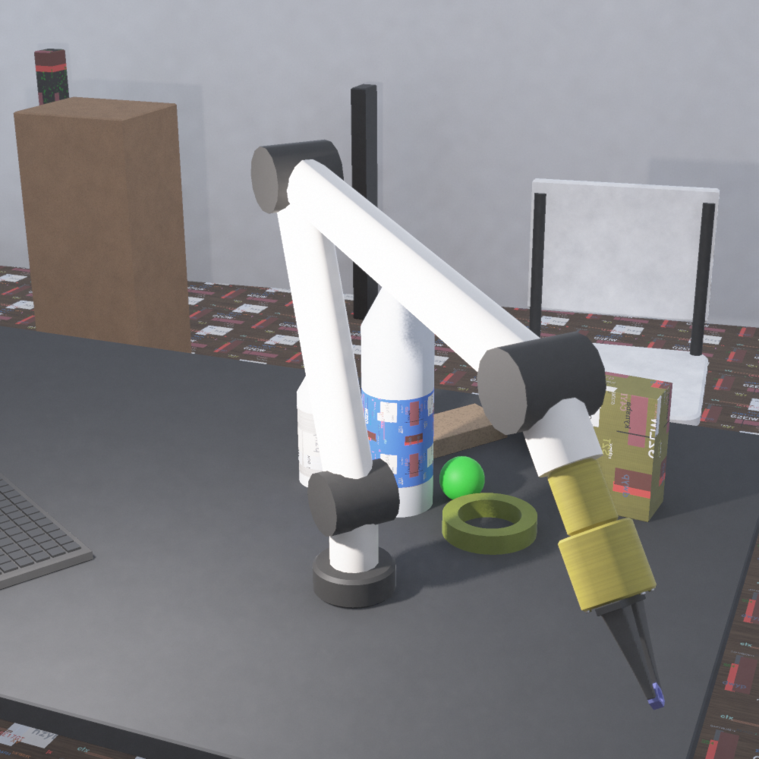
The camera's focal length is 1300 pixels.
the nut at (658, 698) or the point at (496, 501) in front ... the nut at (658, 698)
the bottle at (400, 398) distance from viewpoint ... 1.54 m
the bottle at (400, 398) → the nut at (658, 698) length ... 0.63 m
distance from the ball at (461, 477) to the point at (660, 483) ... 0.25 m
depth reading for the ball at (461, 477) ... 1.60 m
